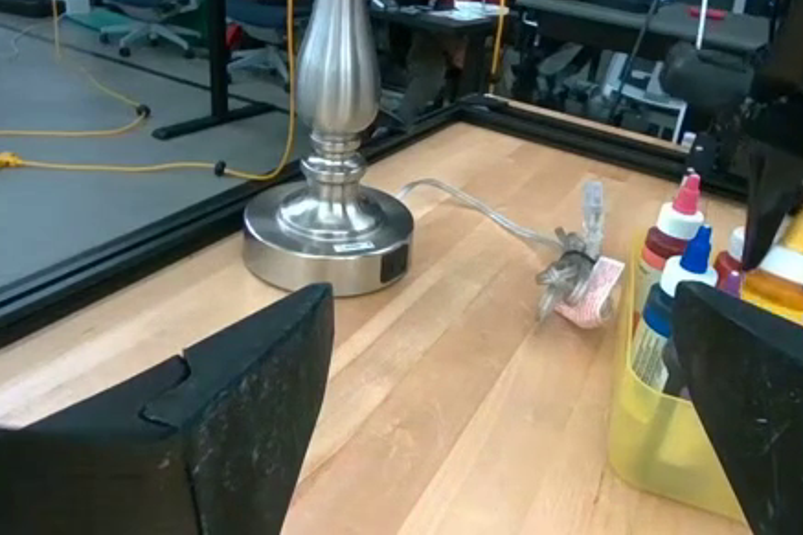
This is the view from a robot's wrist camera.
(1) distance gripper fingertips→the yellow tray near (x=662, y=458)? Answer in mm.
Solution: 209
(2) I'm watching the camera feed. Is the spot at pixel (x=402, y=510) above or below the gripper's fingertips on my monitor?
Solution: below
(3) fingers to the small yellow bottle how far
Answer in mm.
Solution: 238
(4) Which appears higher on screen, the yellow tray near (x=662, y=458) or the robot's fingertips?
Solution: the robot's fingertips
